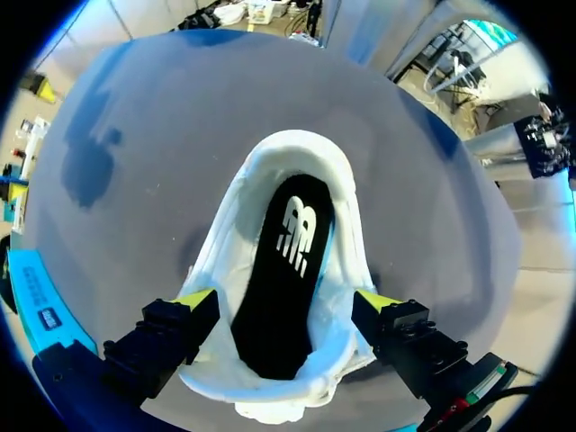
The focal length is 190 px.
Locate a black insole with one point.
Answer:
(283, 279)

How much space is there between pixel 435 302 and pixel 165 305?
0.317 meters

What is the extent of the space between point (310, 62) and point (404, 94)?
162 millimetres

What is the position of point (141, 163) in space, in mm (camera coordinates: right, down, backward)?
(-187, -74, -185)

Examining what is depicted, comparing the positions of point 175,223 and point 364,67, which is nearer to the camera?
point 175,223

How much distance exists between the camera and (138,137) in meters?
0.186

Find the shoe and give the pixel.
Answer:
(346, 206)

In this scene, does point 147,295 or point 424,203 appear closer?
point 147,295

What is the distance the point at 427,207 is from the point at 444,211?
0.137 ft

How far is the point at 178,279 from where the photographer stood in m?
0.180

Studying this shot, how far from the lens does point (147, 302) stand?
0.572 ft

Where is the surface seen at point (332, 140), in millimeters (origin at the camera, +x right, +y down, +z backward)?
(53, -92, -202)

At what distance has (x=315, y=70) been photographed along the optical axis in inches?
8.22

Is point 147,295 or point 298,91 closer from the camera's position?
point 147,295

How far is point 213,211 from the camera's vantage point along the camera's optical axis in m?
0.188

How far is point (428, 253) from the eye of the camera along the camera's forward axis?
20.2cm

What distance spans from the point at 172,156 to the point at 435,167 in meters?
0.358

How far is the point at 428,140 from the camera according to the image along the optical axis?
21.5cm

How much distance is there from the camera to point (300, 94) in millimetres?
204
